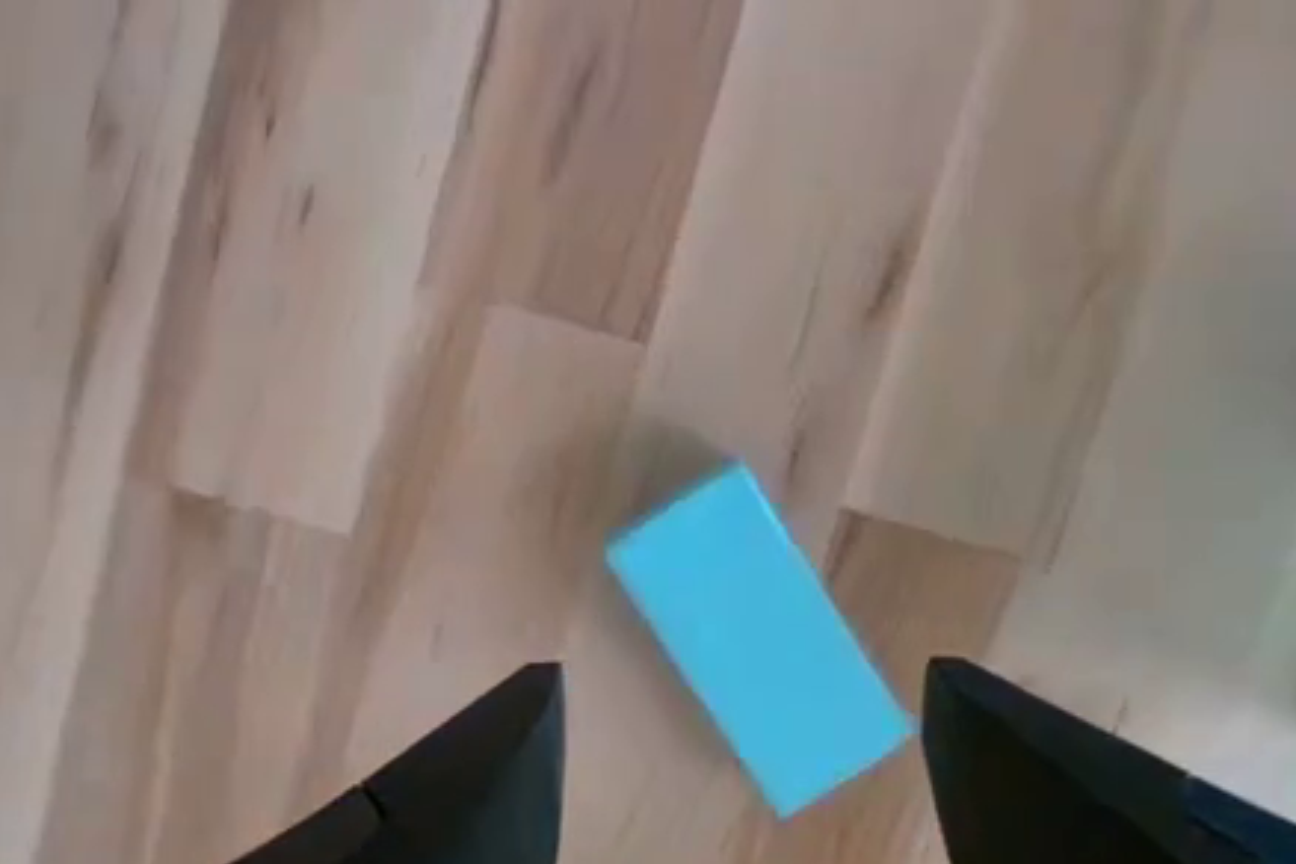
### Looking at the picture, what's the actual width of the block in millimeters? Just the number.
30

### How much length does the block have in millimeters? Just the number.
62

